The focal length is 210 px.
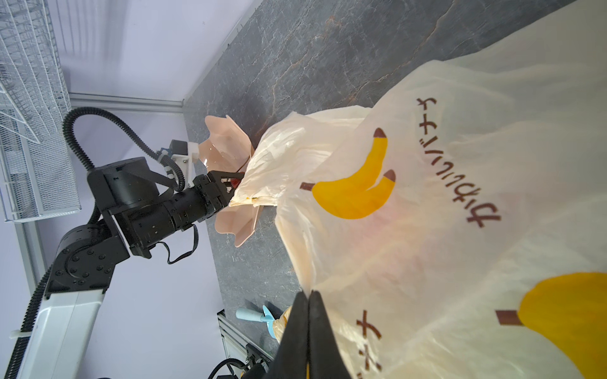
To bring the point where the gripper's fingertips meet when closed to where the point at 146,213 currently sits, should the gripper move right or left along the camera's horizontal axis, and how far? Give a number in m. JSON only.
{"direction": "left", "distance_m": 0.239}

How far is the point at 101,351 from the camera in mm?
580

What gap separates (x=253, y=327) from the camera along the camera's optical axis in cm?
59.7

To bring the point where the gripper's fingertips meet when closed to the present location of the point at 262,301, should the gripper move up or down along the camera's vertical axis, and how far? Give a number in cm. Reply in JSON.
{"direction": "down", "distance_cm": 23.0}

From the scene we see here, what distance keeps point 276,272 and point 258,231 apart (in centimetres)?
9.6

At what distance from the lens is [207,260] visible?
76.7cm

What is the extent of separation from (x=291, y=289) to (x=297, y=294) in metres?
0.39

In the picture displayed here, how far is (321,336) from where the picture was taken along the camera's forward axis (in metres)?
0.07

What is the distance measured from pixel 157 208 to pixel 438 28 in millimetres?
418

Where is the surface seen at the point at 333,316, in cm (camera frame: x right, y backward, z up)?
(1.4, -11.1, -6.6)

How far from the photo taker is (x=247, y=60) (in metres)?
0.42

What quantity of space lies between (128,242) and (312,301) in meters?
0.34

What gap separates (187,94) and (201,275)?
58.3 cm

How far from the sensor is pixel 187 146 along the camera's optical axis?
402 millimetres

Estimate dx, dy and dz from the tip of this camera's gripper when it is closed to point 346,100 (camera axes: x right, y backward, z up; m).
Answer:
(0.055, -0.188, 0.154)

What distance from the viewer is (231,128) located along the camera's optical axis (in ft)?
1.40

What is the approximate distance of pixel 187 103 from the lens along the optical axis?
68.2 centimetres

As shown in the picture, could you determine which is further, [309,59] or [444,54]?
[309,59]

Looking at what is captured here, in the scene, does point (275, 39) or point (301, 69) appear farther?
point (275, 39)

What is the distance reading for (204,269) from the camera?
0.76 m

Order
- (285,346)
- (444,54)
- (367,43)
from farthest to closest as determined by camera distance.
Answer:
(367,43) → (444,54) → (285,346)

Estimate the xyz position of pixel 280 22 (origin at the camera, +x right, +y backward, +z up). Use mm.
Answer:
(-41, -343, 243)

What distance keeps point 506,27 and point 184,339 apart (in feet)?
3.28

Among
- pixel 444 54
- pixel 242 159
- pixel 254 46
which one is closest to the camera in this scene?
pixel 444 54

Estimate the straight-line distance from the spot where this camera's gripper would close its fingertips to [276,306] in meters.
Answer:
0.46

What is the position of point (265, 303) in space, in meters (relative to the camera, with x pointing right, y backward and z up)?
(-0.101, -0.528, -0.281)
